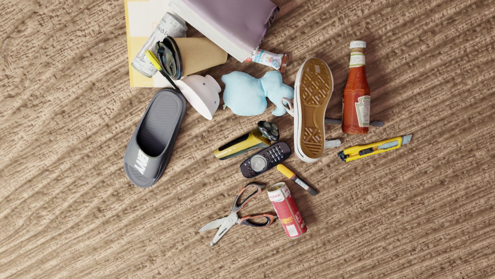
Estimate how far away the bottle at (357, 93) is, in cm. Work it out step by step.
Edge pixels: (358, 40), (355, 134)
Physical size across the view ≈ 21.0 cm
Apparent size = √((358 - 355)² + (134 - 40)²) = 94 px
Focal length ≈ 350 px
Distance = focal length × physical size / apparent size = 350 × 21.0 / 94 = 78.2 cm
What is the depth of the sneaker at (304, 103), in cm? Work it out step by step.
Edge pixels: (315, 57), (300, 159)
Physical size across the view ≈ 23.1 cm
Apparent size = √((315 - 300)² + (159 - 57)²) = 103 px
Distance = focal length × physical size / apparent size = 350 × 23.1 / 103 = 78.5 cm
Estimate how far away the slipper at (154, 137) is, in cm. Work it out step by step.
Edge pixels: (178, 91), (133, 183)
Physical size across the view ≈ 24.7 cm
Apparent size = √((178 - 133)² + (183 - 91)²) = 102 px
Distance = focal length × physical size / apparent size = 350 × 24.7 / 102 = 84.8 cm
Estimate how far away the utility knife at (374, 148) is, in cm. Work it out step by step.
Edge pixels: (338, 156), (412, 136)
Physical size across the view ≈ 18.2 cm
Apparent size = √((412 - 338)² + (156 - 136)²) = 77 px
Distance = focal length × physical size / apparent size = 350 × 18.2 / 77 = 82.7 cm
